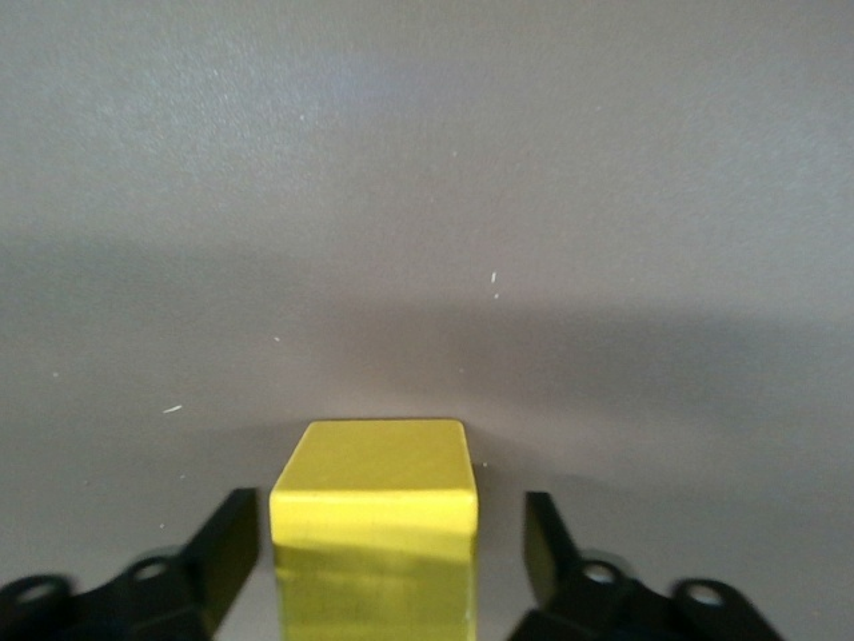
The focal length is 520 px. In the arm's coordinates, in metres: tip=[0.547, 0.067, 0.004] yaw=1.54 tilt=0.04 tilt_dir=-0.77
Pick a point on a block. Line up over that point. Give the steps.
Block: pixel (376, 514)
Where the gripper would land: (396, 510)
Gap right in the picture ≈ -0.001 m
Gap up in the picture ≈ 0.020 m
Picture right, in the arm's axes = (cos(yaw), sin(yaw)) = (cos(1.54), sin(1.54)) = (0.031, 1.000)
Picture up, in the arm's axes = (-sin(yaw), cos(yaw)) = (-1.000, 0.031)
Move = gap right * picture right + gap up * picture up = -0.001 * (0.031, 1.000) + 0.020 * (-1.000, 0.031) = (-0.020, 0.000) m
Goal = tip + move = (0.547, 0.067) + (-0.020, 0.000) = (0.527, 0.067) m
Length of the move = sqrt((-0.020)^2 + 0.000^2) = 0.02000 m
Lined up before moving (within 0.02 m)? 0.02000 >= 0.02, so no
